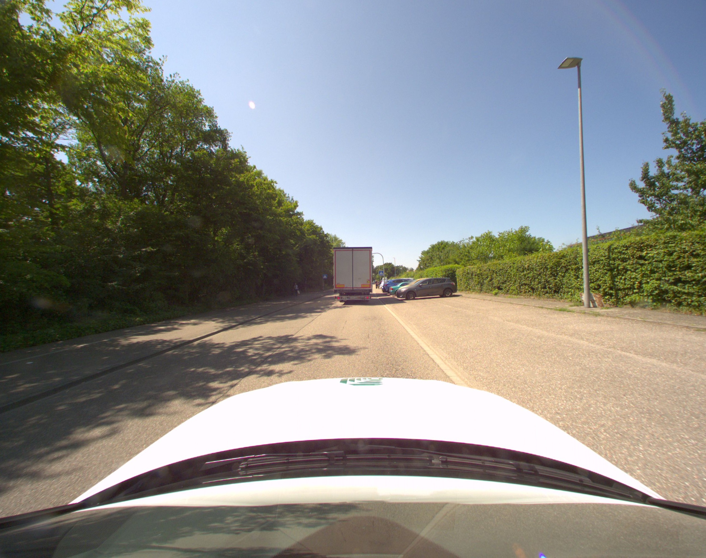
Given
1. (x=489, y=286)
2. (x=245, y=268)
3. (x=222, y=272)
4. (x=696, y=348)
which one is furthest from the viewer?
(x=245, y=268)

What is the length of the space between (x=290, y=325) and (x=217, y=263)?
8.62 m

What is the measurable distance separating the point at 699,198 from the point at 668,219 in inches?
64.8

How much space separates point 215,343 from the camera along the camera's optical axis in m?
7.64

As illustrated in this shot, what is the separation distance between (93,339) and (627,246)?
17015mm

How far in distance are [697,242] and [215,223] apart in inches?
776

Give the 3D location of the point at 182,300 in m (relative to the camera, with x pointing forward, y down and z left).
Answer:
(16.39, 1.45, 10.91)

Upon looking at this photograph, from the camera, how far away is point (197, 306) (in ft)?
57.6

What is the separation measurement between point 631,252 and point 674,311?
1.97 m

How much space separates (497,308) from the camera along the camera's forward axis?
449 inches

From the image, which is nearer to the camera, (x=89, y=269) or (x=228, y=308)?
(x=89, y=269)

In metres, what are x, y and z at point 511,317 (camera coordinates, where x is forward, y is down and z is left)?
(8.87, 1.33, -5.14)

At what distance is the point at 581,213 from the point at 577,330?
4.84 metres

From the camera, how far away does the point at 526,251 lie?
16.2 meters

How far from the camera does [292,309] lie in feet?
59.0

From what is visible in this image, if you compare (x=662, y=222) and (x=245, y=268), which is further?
(x=245, y=268)

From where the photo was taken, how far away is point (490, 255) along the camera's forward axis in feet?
65.8

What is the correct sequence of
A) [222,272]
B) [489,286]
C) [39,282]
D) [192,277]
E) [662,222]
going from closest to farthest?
1. [662,222]
2. [39,282]
3. [222,272]
4. [489,286]
5. [192,277]

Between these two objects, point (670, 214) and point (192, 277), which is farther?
point (192, 277)

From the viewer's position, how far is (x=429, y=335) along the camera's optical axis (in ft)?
23.4

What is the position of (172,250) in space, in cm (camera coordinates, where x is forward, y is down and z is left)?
(1423, -142, 1001)

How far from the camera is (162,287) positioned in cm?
1461

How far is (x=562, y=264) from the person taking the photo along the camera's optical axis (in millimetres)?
11108
